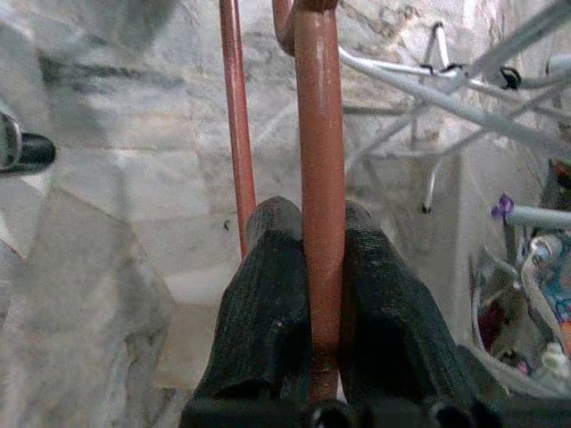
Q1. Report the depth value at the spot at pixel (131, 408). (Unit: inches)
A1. 32.9 inches

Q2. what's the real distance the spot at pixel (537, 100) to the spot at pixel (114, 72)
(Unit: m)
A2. 0.914 meters

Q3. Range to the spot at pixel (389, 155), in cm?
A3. 111.0 centimeters

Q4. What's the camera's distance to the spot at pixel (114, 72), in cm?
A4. 71.7 centimeters

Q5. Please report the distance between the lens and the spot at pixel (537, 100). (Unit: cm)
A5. 80.5 centimeters

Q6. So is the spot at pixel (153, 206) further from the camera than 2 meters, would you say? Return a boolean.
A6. false

